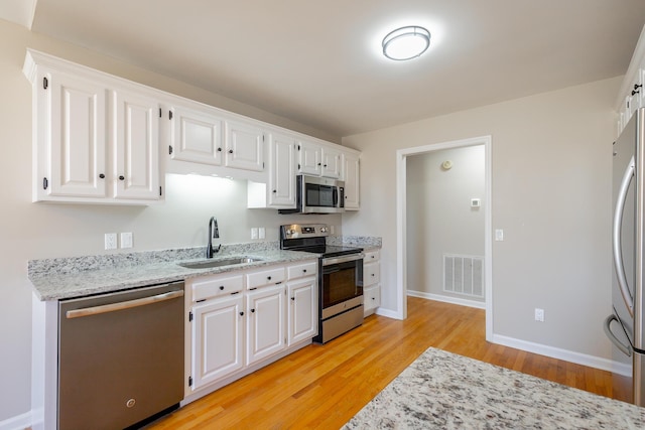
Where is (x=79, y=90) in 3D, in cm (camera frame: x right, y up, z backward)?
(-151, 77, -188)

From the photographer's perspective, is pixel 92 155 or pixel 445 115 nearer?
pixel 92 155

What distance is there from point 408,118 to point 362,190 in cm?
115

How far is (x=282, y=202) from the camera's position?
3.21m

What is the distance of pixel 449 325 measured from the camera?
371cm

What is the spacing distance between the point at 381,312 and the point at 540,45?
10.7 feet

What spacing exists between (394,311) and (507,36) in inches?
124

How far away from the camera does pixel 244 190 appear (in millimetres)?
3172

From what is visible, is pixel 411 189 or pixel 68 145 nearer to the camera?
pixel 68 145

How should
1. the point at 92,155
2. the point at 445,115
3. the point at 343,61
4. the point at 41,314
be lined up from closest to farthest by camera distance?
the point at 41,314 → the point at 92,155 → the point at 343,61 → the point at 445,115

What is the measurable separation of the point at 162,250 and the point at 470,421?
2.48 meters

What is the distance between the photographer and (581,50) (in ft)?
7.20

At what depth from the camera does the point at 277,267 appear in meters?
2.70

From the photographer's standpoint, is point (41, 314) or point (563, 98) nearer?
point (41, 314)

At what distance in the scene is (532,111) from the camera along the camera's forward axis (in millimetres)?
3004

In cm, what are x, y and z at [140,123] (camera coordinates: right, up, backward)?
(-128, 65, -214)

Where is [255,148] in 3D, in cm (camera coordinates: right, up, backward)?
(-64, 64, -290)

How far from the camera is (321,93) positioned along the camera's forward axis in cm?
295

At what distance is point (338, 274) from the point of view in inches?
130

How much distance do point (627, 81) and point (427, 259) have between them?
10.7 feet

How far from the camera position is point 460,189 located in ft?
15.0

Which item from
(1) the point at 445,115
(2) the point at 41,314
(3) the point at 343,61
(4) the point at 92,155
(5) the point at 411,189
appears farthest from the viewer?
(5) the point at 411,189

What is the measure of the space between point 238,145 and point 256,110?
2.54 ft
